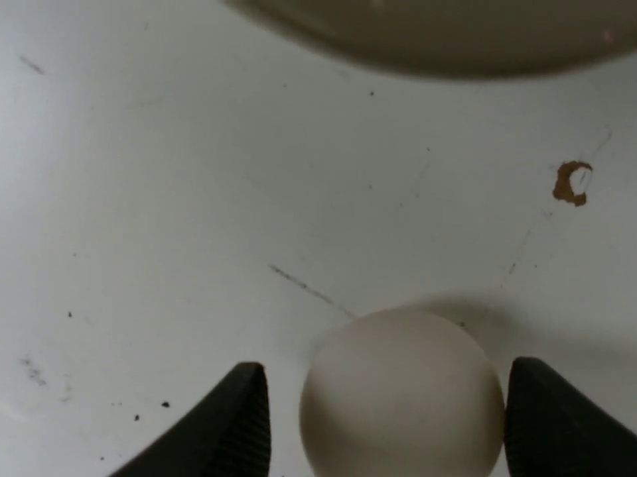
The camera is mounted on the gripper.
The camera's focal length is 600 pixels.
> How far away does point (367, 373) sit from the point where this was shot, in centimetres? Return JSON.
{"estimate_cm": 11.3}
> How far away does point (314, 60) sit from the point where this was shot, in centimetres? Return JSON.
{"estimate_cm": 13.0}
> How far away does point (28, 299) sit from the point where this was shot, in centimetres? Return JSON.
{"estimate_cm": 13.8}
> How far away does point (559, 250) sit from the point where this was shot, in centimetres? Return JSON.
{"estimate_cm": 13.5}
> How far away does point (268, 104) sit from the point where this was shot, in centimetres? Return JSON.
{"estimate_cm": 13.2}
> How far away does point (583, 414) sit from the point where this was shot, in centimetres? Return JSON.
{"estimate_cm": 8.8}
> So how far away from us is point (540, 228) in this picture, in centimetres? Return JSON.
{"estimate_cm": 13.4}
